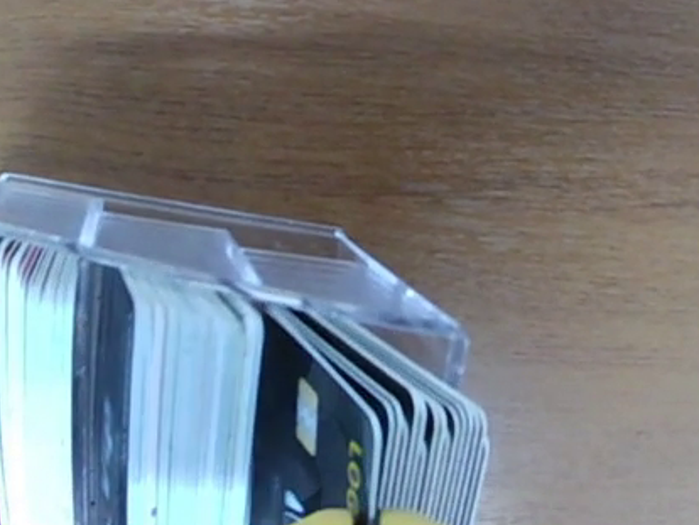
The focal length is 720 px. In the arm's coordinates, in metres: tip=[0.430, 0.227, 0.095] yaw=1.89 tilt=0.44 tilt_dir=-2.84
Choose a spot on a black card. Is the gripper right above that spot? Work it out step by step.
Black card: pixel (321, 449)
Spot straight below the gripper: (407, 506)
Error right in the image: about -0.013 m
Error up in the image: about 0.006 m
Image right, in the arm's axes = (cos(yaw), sin(yaw)) = (cos(1.89), sin(1.89)) = (-0.314, 0.949)
Image up, in the arm's axes = (-sin(yaw), cos(yaw)) = (-0.949, -0.314)
Move = error right * image right + error up * image up = -0.013 * (-0.314, 0.949) + 0.006 * (-0.949, -0.314) = (-0.002, -0.014) m
Target = tip + move = (0.430, 0.227) + (-0.002, -0.014) = (0.428, 0.213) m
Distance to move = sqrt((-0.002)^2 + (-0.014)^2) = 0.014 m
Lined up (within 0.02 m)? 0.014 < 0.02, so yes
